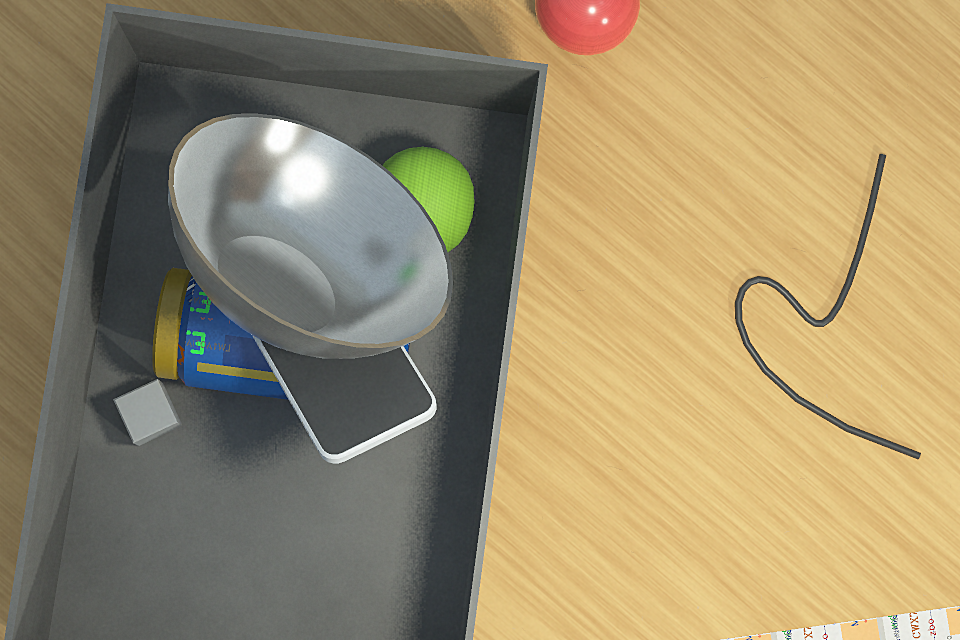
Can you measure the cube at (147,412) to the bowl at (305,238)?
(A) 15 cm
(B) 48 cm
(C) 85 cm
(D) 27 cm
A
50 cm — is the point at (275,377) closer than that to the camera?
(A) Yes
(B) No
B
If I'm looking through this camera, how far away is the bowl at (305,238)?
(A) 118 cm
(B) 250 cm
A
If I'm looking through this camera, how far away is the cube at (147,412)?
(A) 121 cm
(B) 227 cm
A
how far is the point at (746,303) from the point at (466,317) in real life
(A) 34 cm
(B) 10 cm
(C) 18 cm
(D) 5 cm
C
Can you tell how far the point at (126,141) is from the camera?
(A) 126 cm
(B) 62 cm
A
